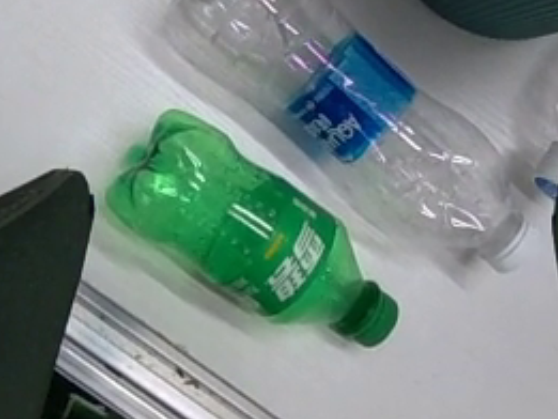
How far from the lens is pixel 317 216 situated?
415 millimetres

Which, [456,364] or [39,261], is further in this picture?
[456,364]

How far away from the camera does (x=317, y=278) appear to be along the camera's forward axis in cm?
41.4

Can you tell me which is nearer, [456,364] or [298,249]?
[298,249]

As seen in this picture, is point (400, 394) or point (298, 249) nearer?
point (298, 249)

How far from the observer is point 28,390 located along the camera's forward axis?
5.27 inches

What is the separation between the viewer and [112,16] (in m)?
0.44

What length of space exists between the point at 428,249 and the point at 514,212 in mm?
55

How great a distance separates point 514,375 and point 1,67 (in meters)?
0.33

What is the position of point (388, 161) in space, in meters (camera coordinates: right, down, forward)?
(0.056, -0.025, 0.426)

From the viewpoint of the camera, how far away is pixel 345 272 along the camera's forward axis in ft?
1.41

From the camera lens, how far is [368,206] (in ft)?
1.54

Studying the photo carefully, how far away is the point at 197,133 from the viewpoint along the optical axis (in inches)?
15.76

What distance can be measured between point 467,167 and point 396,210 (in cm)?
4.6

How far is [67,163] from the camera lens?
43.9 centimetres

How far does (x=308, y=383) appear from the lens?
0.47 m

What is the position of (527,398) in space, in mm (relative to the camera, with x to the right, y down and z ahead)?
(144, 109, 493)

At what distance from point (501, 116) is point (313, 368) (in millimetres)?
181

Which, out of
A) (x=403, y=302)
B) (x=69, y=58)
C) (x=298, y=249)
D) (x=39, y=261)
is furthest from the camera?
(x=403, y=302)

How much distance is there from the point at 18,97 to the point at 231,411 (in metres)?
0.20

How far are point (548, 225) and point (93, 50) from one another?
0.916 ft

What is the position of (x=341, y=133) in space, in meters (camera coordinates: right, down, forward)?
(0.031, -0.038, 0.418)

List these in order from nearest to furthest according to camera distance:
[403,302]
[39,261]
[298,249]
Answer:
[39,261]
[298,249]
[403,302]
